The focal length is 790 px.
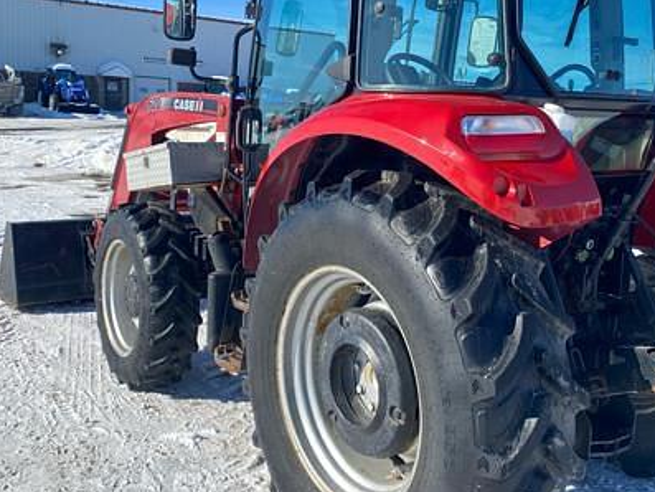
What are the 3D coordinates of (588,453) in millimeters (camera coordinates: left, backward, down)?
(-855, -2596, 678)

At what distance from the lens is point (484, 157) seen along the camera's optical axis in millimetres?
2283

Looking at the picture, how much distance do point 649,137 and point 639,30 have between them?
518mm

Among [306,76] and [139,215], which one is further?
[139,215]

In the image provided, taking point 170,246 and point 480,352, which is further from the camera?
point 170,246

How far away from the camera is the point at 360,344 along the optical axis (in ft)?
8.78

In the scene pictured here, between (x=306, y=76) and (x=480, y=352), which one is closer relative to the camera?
(x=480, y=352)

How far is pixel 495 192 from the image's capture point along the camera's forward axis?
220 cm

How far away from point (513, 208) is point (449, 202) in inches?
11.6

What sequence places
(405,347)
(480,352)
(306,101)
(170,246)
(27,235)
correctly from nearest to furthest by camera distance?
(480,352)
(405,347)
(306,101)
(170,246)
(27,235)

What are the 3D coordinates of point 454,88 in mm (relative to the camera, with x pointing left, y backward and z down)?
(-459, -2818, -569)

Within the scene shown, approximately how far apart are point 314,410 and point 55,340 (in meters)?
2.91

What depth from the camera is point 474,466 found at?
2183mm

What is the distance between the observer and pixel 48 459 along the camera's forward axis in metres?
3.61

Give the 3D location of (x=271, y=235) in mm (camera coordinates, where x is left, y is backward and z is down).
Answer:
(225, -3191, -44)

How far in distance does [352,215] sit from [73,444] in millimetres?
2014

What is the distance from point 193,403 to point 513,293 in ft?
8.12

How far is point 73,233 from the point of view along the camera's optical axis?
613cm

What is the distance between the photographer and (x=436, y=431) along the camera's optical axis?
2295 mm

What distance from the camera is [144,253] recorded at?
14.1ft

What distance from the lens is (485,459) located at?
84.8 inches

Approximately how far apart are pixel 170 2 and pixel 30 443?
2.25 metres

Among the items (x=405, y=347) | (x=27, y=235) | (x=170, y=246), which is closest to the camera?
(x=405, y=347)
